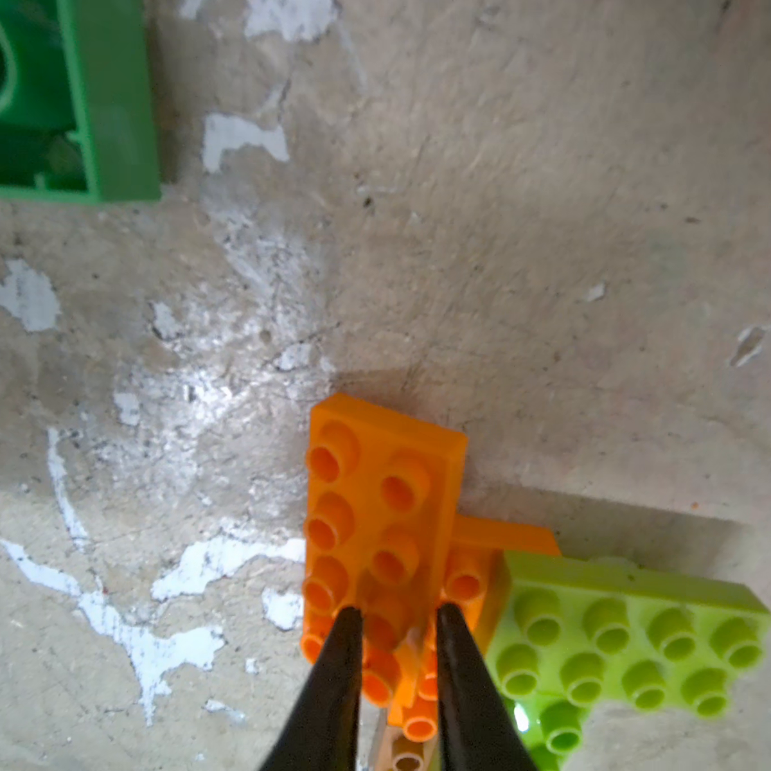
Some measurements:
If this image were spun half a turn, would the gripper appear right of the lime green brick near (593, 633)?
yes

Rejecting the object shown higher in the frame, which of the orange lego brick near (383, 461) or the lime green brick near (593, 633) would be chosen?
the lime green brick

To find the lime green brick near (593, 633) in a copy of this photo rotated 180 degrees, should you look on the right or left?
left

